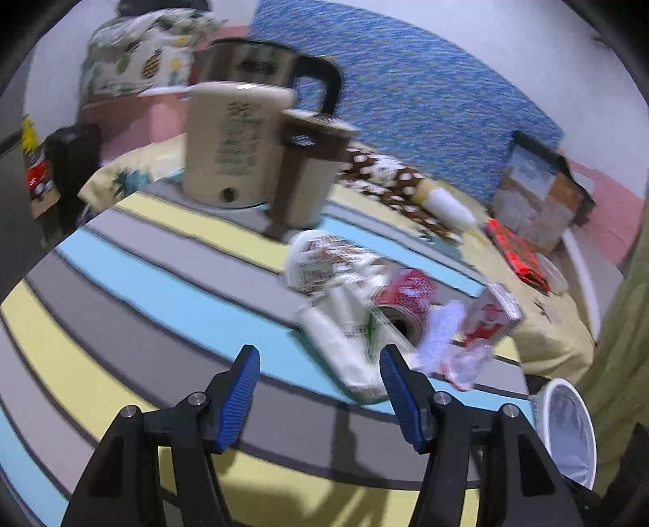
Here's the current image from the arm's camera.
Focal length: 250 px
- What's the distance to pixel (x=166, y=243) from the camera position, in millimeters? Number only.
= 217
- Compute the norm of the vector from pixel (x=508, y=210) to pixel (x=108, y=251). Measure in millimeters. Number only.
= 1532
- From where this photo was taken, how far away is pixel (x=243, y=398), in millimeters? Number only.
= 89
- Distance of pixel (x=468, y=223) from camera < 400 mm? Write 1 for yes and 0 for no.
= 0
